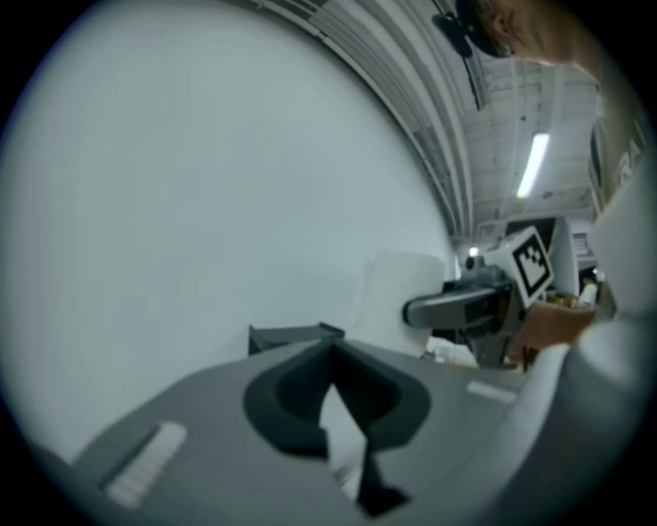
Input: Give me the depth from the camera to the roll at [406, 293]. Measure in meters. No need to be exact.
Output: Close to 0.13 m.
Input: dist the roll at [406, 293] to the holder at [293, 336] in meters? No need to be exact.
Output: Estimated: 0.22 m.
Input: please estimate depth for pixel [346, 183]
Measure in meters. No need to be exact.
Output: Estimated at 0.47 m.
